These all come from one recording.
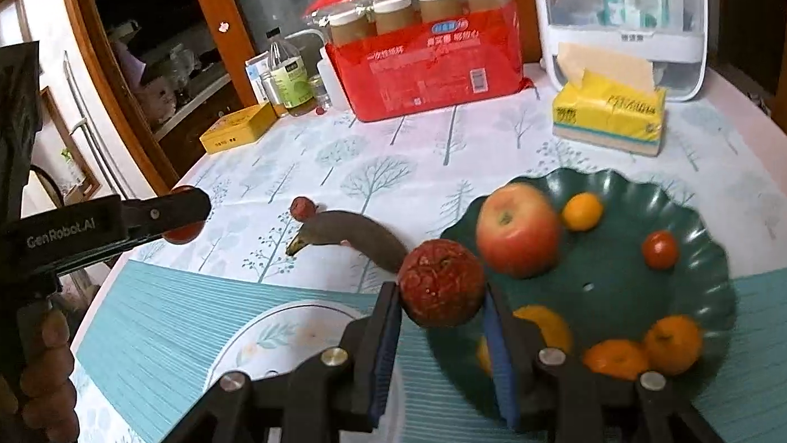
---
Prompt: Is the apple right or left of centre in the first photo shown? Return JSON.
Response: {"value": "right"}

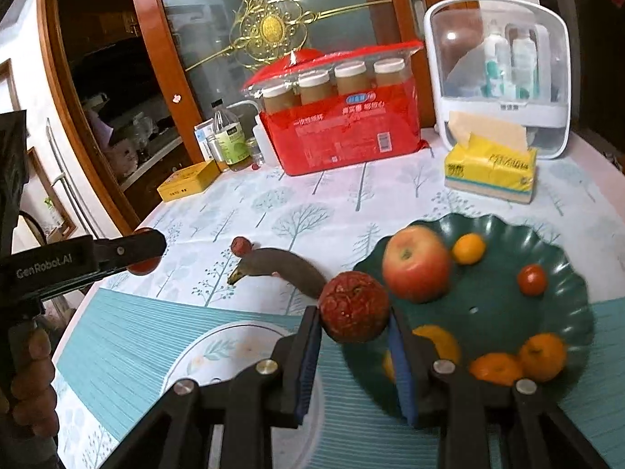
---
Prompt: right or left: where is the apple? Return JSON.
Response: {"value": "right"}

